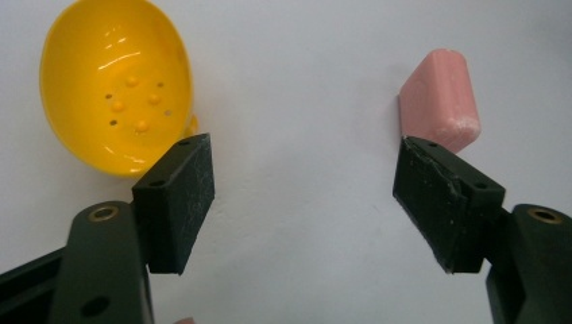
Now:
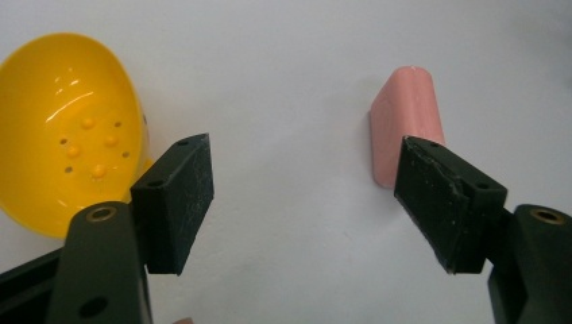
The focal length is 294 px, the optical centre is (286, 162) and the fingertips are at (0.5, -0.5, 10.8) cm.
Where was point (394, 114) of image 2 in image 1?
[428, 93]
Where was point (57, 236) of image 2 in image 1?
[113, 175]
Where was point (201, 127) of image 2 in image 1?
[237, 99]
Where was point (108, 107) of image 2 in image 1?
[152, 68]
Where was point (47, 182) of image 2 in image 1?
[95, 131]
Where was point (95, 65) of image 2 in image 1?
[143, 25]
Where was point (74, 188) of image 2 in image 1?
[119, 139]
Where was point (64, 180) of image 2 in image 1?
[109, 131]
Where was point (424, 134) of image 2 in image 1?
[459, 111]
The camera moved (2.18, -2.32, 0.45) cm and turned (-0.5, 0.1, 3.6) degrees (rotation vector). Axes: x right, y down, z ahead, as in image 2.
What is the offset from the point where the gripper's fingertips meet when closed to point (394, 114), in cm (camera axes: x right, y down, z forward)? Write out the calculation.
In image 1: (428, 93)
Lens distortion: small
With the camera's turn undone = (428, 93) rotated by (0.5, -0.1, -3.6) degrees = (423, 82)
Disparity in y = 82 − 114 = -32 px
Pixels from centre = 82 − 162 = -80 px
Depth = (focal length × move down − pixels from centre × move ahead) / disparity = (294 × (-2.32) − (-80) × 0.45) / (-32) = (-682.08 − (-36)) / (-32) = -646.08 / (-32) = 20.2 cm
Right of the camera = (x − centre x) × depth / focal length = (394 − 286) × 20.2 / 294 = 7.4 cm
Down from the camera = (y − centre y) × depth / focal length = (114 − 162) × 20.2 / 294 = -3.3 cm
Offset = (right, down, depth) − fingertips = (7.4, -3.3, 20.2) − (0.5, -0.5, 10.8) = (6.9, -2.8, 9.4) cm
Would closing now pinch that exact spot? no
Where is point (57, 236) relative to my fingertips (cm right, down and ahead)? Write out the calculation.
In image 1: (113, 175)
Lens distortion: small
With the camera's turn undone = (113, 175) rotated by (0.5, -0.1, -3.6) degrees = (113, 183)
Disparity in x = 113 − 57 = 56 px
Pixels from centre = 113 − 286 = -173 px
Depth = (focal length × move right − pixels from centre × move ahead) / disparity = (294 × 2.18 − (-173) × 0.45) / 56 = (640.92 − (-77.85)) / 56 = 718.77 / 56 = 12.8 cm
Right of the camera ≈ -10.1 cm
Down from the camera ≈ 3.3 cm
Offset = (right, down, depth) − fingertips = (-10.1, 3.3, 12.8) − (0.5, -0.5, 10.8) = (-10.6, 3.8, 2.0) cm
Would closing now pinch that exact spot? no
